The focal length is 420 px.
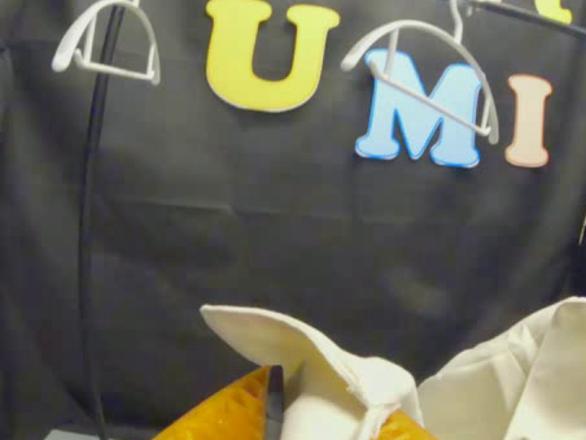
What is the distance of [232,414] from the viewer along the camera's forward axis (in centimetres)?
10.8

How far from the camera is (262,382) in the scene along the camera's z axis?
12.9 centimetres

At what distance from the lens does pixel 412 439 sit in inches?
3.76

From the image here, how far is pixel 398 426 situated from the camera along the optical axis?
10.1 cm

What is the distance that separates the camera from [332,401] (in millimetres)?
106

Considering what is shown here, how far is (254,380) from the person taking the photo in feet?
0.426

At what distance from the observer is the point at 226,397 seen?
11.7 centimetres
